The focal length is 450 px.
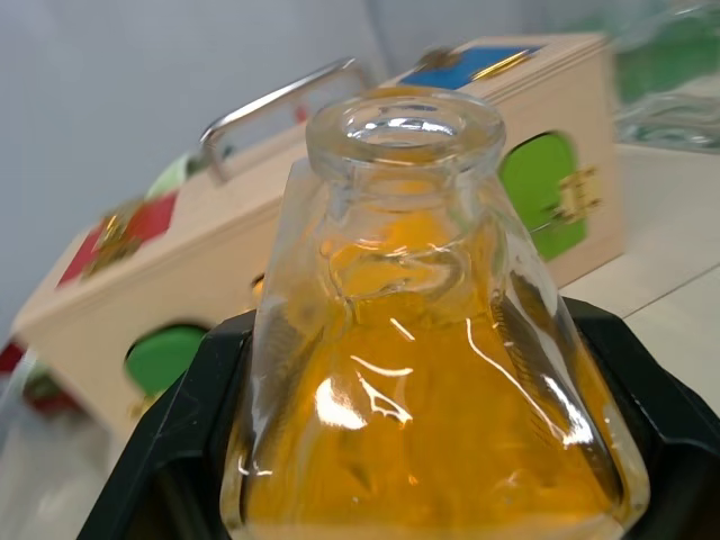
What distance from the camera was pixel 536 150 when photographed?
223 mm

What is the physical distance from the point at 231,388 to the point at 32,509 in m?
0.261

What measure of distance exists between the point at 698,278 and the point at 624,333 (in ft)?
0.748

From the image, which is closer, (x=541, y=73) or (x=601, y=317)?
(x=601, y=317)

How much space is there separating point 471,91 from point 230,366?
7.55 inches

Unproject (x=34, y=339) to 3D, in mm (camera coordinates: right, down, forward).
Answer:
(-146, 32, 199)

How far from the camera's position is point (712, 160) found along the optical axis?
32.0 centimetres

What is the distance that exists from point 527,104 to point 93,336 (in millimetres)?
233

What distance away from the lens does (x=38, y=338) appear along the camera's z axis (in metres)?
0.199

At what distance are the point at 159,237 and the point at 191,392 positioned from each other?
172 mm

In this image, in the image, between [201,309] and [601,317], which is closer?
[601,317]

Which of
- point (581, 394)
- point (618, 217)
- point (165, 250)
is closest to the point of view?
point (581, 394)

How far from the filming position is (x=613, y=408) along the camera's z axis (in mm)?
62

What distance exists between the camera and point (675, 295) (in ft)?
0.790

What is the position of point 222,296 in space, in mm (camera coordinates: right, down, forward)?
(-64, 13, 210)

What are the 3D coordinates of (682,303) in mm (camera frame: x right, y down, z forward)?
(176, 19, 235)

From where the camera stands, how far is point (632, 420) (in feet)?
0.201

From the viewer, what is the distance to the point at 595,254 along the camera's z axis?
10.34 inches

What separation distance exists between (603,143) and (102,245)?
0.906 ft

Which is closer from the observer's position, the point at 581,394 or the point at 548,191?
the point at 581,394

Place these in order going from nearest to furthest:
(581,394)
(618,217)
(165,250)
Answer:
(581,394)
(165,250)
(618,217)

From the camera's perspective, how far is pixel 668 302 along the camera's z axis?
0.785 ft

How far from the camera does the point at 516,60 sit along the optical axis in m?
0.225
